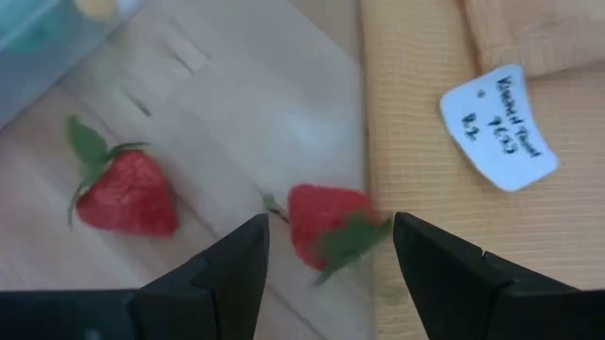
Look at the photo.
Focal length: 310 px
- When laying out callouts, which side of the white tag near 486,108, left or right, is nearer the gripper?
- left
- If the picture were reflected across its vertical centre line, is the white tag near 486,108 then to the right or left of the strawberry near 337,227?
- left
